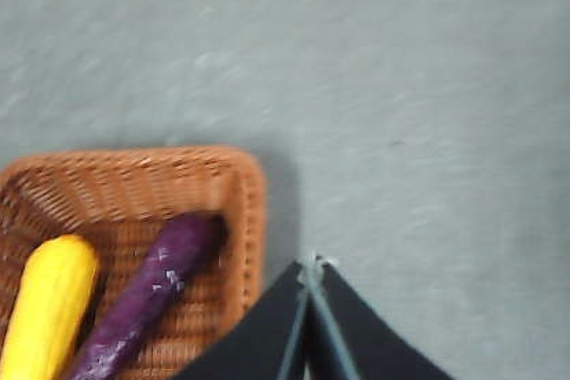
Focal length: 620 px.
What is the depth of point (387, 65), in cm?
55.0
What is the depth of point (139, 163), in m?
0.437
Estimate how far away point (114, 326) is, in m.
0.389
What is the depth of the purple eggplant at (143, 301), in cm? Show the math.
Physical size ≈ 2.9 cm
Edge pixels: (126, 288), (162, 316)
Size in the image = sqrt((162 - 126)^2 + (316 - 288)^2) = 46 px
Distance from the camera = focal length * physical size / size in the image = 620 * 2.9 / 46 = 39.1 cm
